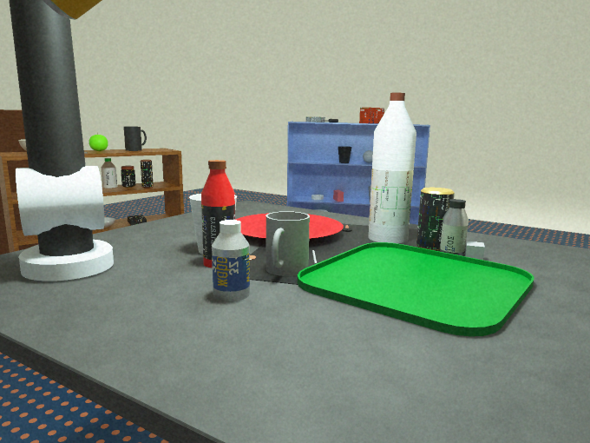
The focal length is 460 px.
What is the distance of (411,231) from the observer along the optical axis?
3.574 feet

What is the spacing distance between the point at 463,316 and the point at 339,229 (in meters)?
0.432

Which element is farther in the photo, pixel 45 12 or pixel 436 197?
pixel 436 197

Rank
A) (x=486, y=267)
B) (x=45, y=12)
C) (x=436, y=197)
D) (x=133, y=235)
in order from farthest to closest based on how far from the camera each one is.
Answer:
(x=133, y=235)
(x=436, y=197)
(x=486, y=267)
(x=45, y=12)

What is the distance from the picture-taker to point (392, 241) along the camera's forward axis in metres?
0.980

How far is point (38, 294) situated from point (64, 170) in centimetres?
19.5

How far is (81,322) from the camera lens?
59.4 centimetres

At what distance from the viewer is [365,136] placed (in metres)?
2.530

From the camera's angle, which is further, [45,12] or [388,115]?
[388,115]

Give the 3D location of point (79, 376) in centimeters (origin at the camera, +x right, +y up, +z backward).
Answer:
(-22.4, -16.1, -48.1)

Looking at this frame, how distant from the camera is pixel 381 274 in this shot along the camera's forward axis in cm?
77.5

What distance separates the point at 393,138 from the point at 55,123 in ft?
1.993

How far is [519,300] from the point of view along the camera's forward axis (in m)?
0.660

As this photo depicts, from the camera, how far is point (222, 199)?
2.575ft

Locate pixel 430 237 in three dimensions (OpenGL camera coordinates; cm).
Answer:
(27.4, -3.2, -92.2)

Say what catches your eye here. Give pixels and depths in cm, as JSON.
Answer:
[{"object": "bottle", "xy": [231, 263], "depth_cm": 65.5}, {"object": "cube", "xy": [475, 250], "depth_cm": 85.9}, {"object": "mug", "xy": [286, 242], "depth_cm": 75.9}, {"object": "can", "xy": [432, 216], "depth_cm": 91.3}]

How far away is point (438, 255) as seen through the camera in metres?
0.883

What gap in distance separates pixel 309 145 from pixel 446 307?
6.616ft
